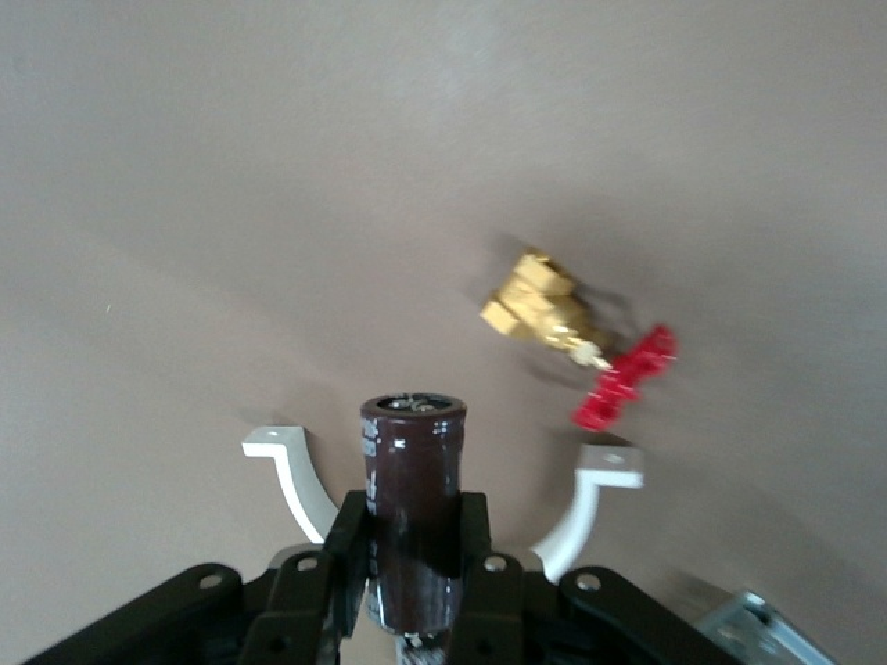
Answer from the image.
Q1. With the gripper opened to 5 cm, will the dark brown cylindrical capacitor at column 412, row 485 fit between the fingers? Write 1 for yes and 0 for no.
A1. 1

